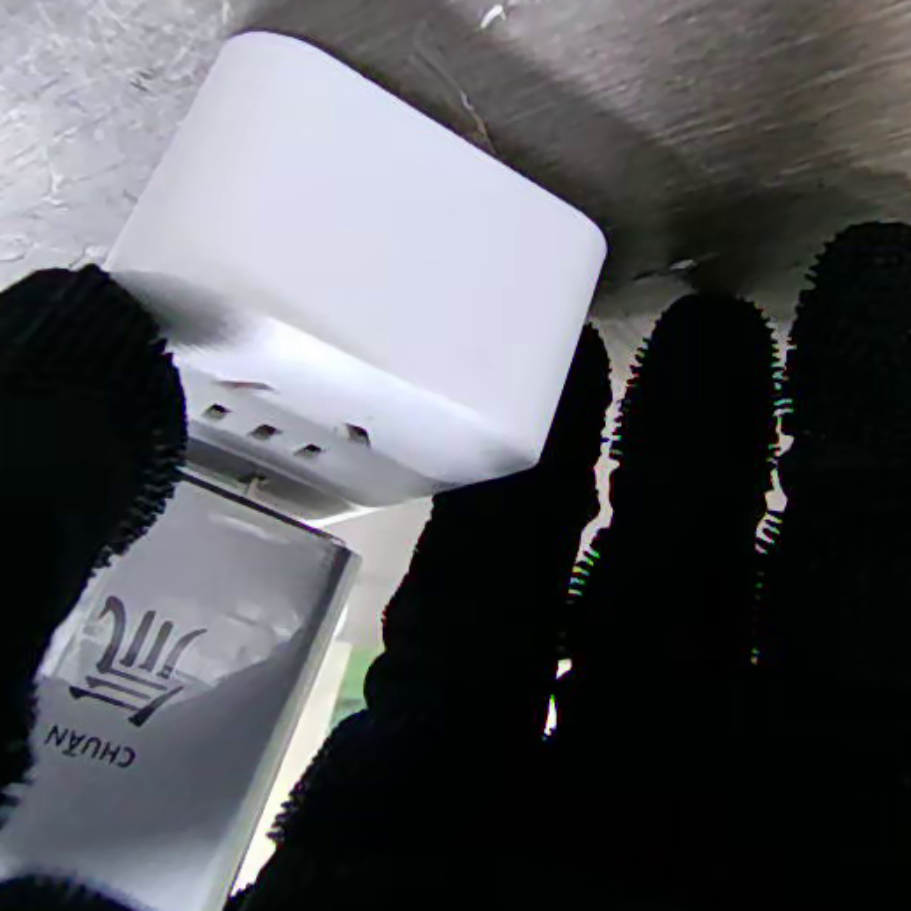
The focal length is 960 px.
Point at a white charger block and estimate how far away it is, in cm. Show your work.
Location: (360, 272)
Opposite edges: (150, 183), (553, 406)
Size in pixels = √((553 - 150)² + (406 - 183)²) = 461 px
Actual size ≈ 4.1 cm
Depth = focal length × actual size / size in pixels = 960 × 4.1 / 461 = 8.5 cm
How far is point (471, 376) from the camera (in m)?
0.09
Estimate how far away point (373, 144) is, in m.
0.09
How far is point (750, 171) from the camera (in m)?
0.10
